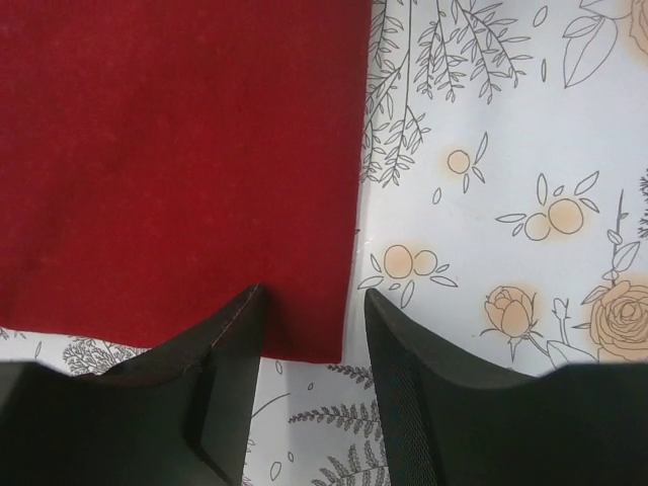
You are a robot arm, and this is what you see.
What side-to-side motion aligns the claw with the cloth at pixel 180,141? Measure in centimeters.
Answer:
left: 5.3
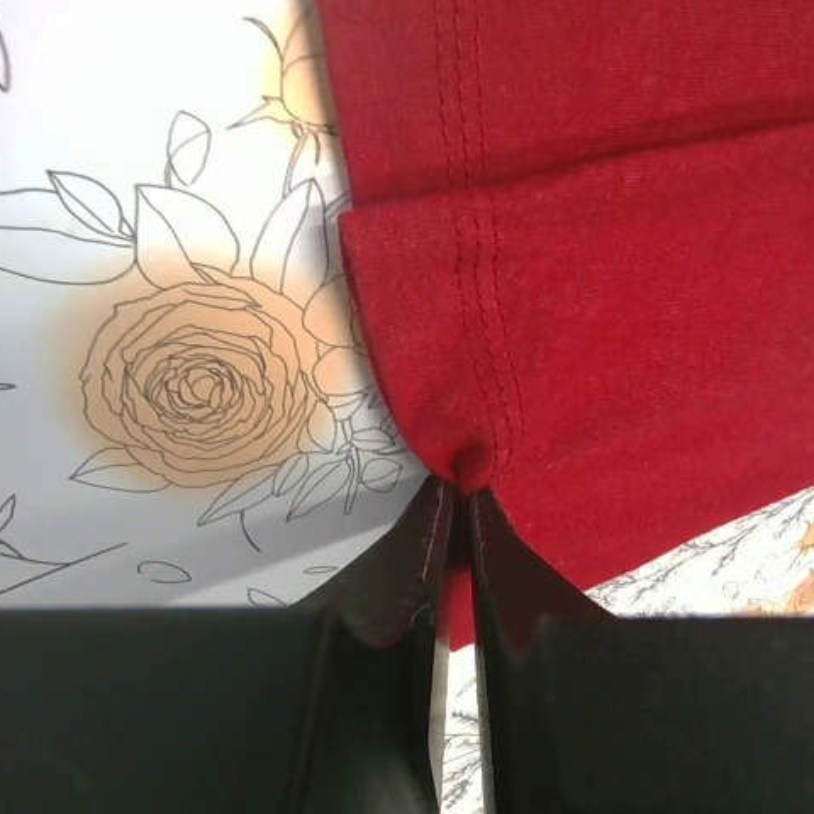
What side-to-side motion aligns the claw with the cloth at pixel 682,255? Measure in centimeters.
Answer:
right: 4.7
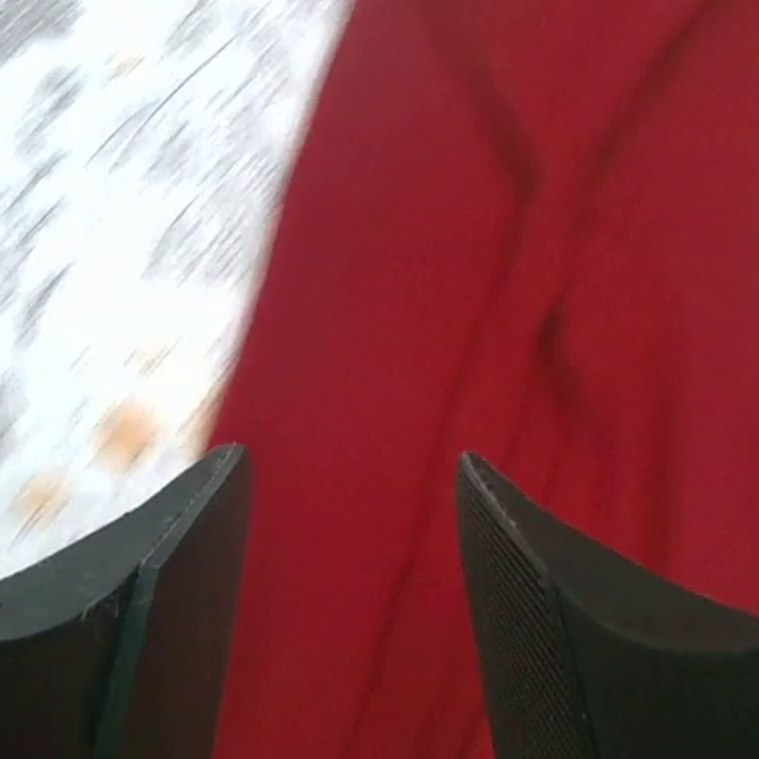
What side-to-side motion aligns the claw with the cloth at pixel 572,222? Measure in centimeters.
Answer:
right: 8.4
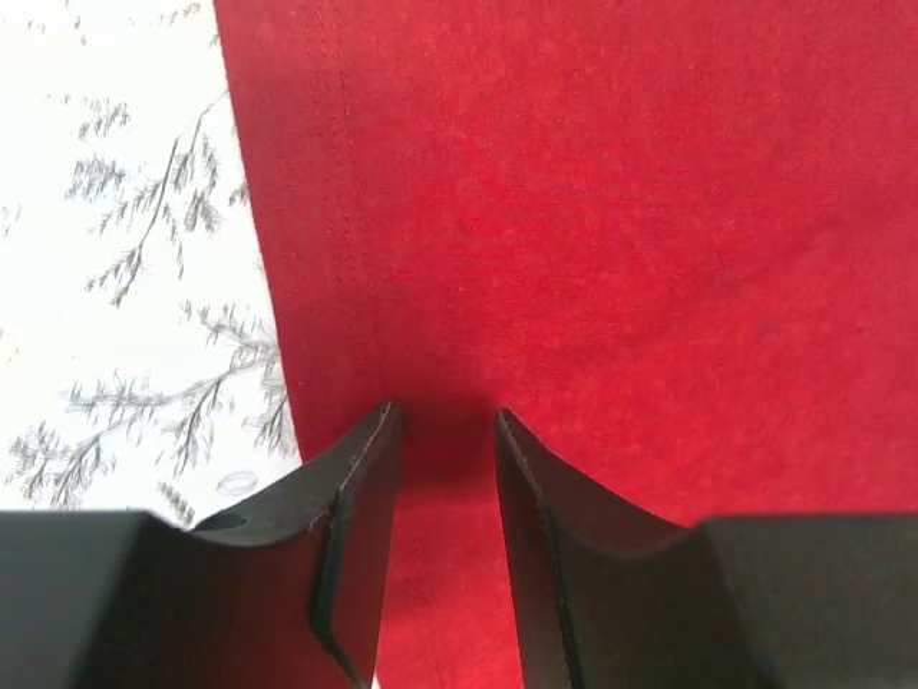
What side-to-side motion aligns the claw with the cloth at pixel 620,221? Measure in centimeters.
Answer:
right: 4.5
